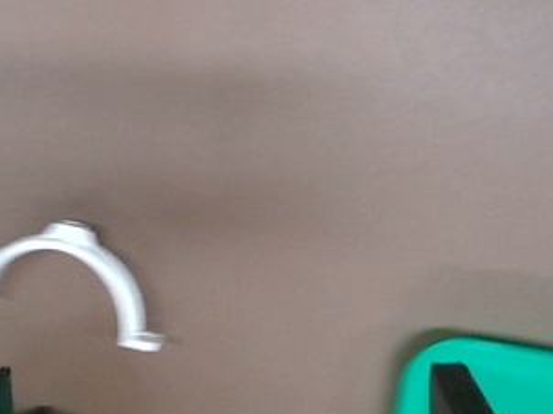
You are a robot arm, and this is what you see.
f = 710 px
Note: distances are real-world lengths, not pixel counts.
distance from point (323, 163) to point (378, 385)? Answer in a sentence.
That's roughly 16.0 cm.
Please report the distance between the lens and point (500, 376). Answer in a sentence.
It's about 50.4 cm away.
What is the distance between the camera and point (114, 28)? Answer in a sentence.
That's 47.8 cm.
